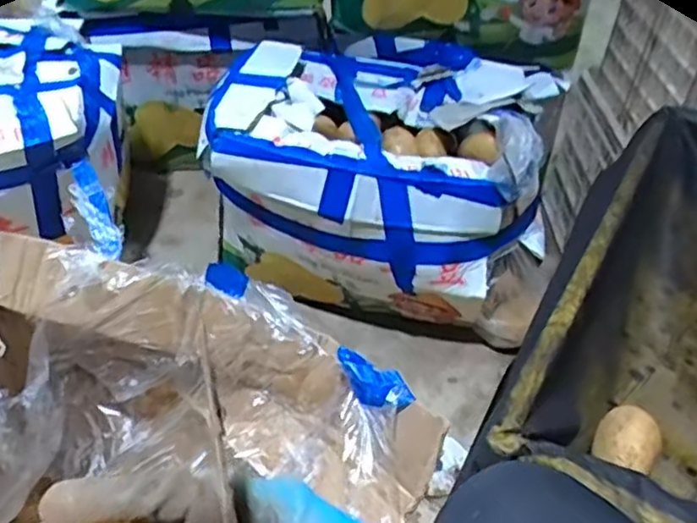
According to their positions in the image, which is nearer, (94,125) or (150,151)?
(94,125)

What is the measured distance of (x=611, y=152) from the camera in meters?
1.130

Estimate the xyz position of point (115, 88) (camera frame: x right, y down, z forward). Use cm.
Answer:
(-37.9, -28.1, 110.1)

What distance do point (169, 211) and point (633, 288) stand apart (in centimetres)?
87.3

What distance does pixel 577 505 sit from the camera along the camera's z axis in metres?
0.374

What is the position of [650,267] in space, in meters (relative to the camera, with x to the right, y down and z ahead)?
(0.379, 0.007, 0.849)

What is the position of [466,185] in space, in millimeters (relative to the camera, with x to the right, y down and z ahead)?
(165, -106, 949)

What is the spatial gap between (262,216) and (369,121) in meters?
0.216

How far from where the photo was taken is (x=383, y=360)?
105.3cm

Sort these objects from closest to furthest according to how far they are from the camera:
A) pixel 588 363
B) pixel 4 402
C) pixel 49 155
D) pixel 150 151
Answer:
pixel 4 402 < pixel 588 363 < pixel 49 155 < pixel 150 151

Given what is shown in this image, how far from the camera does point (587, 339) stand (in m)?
0.743

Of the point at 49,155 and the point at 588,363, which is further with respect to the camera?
the point at 49,155

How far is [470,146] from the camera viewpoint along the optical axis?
40.37 inches

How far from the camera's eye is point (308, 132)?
38.86 inches

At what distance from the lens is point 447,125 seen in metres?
1.087

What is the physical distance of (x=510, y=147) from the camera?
3.117 ft

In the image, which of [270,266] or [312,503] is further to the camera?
[270,266]

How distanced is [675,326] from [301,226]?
51.6cm

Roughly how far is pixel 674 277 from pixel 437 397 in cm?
38.0

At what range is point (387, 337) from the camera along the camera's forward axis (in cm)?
109.0

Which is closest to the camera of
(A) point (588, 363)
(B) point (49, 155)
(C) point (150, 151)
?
(A) point (588, 363)

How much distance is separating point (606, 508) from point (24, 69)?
1017 mm

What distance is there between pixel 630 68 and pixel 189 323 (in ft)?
2.925
